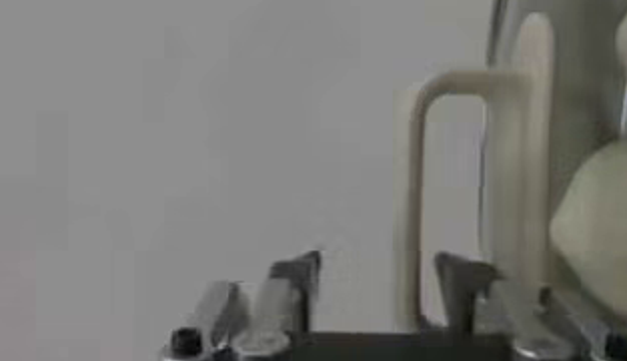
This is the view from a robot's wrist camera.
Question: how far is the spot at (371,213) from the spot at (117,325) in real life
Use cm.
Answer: Just about 21.0 centimetres.

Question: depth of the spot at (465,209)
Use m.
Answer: It's roughly 0.515 metres from the lens.

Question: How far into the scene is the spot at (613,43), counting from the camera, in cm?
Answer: The camera is 28.2 centimetres from the spot at (613,43).

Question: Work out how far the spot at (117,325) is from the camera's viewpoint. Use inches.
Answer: It's roughly 20.6 inches from the lens.

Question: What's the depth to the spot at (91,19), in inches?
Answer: It's about 19.7 inches away.

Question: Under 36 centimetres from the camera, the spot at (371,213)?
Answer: Nope.

